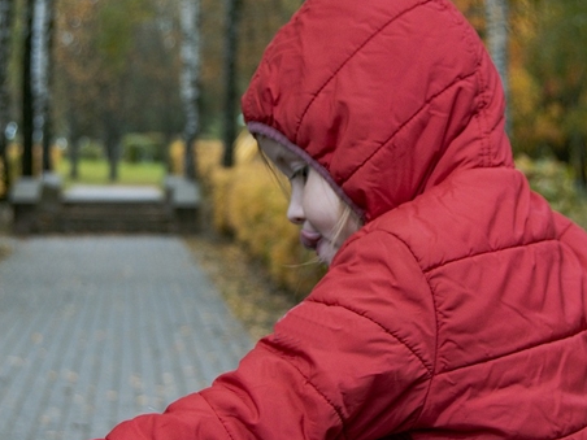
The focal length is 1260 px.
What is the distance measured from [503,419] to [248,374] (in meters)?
0.40

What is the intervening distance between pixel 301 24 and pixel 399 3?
17cm

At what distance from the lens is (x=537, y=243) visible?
80.5 inches

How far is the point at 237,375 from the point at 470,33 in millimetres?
731

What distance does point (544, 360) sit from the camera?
6.47 feet

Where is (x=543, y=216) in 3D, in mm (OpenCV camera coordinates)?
(411, -6, 2087)

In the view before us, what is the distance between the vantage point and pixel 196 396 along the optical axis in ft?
6.04

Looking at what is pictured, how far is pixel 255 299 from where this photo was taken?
14.0 m

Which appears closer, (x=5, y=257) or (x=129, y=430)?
(x=129, y=430)

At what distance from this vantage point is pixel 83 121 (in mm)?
52329

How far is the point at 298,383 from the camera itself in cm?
182

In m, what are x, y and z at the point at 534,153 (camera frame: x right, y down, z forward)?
(8.44, -2.31, 44.61)

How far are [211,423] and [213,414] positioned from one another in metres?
0.02

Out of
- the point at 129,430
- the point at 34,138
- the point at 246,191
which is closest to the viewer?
the point at 129,430

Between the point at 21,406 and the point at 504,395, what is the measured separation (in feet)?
21.2

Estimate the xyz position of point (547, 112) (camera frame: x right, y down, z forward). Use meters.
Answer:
(7.70, -3.26, 38.67)

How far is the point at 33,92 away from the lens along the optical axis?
24151 mm

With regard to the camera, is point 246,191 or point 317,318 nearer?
point 317,318

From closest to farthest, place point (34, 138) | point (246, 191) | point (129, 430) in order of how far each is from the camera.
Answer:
point (129, 430) < point (246, 191) < point (34, 138)

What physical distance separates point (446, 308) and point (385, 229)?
0.16 meters

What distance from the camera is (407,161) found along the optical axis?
2.06 metres

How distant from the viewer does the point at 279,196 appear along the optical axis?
13793mm

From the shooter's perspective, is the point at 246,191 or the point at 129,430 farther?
the point at 246,191
